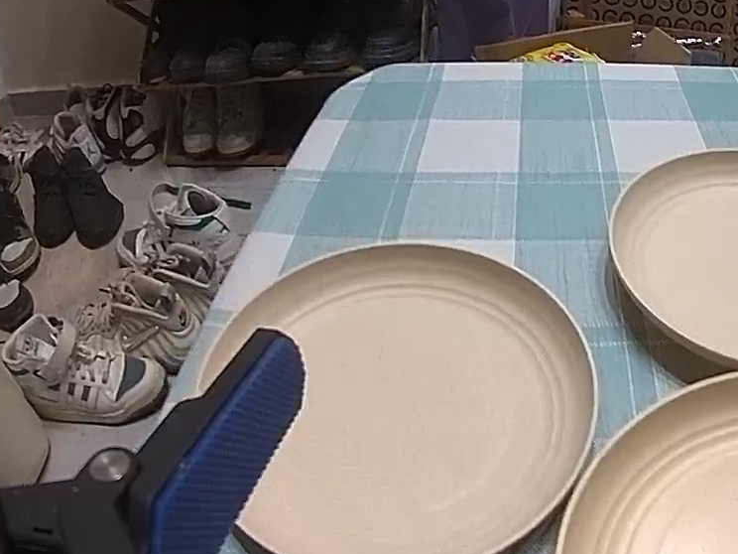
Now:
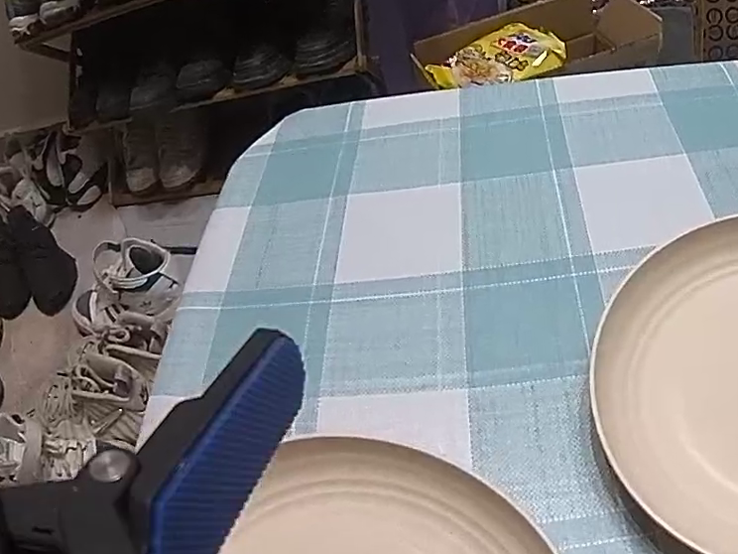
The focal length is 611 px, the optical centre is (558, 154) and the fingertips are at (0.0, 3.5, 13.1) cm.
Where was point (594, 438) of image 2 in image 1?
[611, 280]
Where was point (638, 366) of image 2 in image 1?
[644, 242]
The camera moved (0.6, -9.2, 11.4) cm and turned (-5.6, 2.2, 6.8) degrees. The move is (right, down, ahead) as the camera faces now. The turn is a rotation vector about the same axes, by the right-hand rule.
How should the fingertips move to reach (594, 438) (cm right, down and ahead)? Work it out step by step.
Same point in image 1: (611, 280)
Lens distortion: too large to triangulate
Depth by eye ≈ 25.5 cm
Right of the camera ≈ 1.6 cm
Down from the camera ≈ 12.9 cm
From the fingertips = (right, down, depth) - fingertips = (1.6, 12.9, 25.5) - (0.0, 3.5, 13.1) = (1.6, 9.4, 12.4) cm
Between the fingers? no
